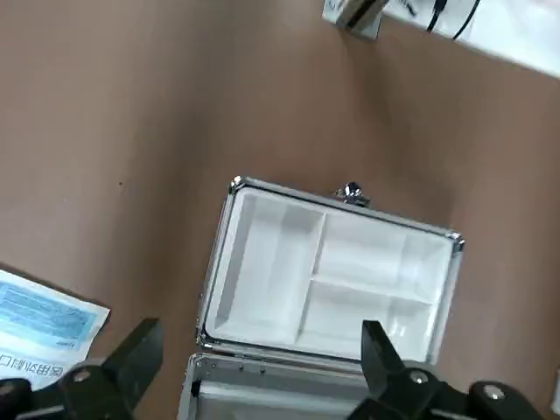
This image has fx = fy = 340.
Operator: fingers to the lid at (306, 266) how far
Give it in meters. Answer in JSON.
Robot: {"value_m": 0.200}
